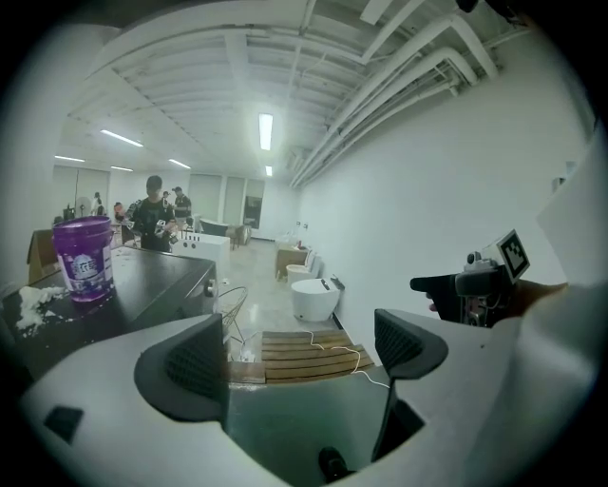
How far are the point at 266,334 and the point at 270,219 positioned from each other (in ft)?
12.41

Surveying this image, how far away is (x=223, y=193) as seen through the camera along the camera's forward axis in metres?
4.28

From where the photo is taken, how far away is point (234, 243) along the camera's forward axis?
13.682ft

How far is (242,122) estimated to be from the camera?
1926 mm

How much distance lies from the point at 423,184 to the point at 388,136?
2.540ft

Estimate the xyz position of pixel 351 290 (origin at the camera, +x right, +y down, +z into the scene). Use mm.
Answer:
(624, 548, 1648)

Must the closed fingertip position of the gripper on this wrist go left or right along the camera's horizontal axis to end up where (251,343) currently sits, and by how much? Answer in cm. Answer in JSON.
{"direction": "left", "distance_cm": 50.8}

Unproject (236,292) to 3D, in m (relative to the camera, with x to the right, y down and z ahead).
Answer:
(-1.034, 0.759, 2.152)

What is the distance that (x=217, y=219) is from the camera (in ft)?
14.41

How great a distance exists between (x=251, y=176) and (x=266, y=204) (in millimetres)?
1064

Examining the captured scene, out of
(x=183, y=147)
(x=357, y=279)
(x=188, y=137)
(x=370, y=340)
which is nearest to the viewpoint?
(x=370, y=340)

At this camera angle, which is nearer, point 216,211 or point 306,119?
point 306,119

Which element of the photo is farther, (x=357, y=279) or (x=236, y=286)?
(x=236, y=286)

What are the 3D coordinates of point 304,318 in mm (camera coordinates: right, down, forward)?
(61, 952, 1760)

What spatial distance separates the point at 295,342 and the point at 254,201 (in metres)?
4.27

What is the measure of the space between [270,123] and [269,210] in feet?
10.42

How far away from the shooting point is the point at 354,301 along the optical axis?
153.1cm

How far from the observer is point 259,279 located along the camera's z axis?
9.010 ft

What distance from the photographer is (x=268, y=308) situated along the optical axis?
6.301 feet

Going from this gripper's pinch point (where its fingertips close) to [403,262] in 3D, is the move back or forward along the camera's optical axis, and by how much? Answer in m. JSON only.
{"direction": "forward", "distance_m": 0.901}

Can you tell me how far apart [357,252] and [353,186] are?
3.034 feet

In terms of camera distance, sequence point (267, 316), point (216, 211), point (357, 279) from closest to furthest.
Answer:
point (357, 279), point (267, 316), point (216, 211)

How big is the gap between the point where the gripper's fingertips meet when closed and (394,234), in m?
1.32

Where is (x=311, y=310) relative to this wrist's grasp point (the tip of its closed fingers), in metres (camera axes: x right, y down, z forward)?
(0.135, 0.769, 1.609)

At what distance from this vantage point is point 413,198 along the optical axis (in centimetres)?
94.1

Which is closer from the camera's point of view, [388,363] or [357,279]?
[388,363]

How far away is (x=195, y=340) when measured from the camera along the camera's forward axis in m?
0.06
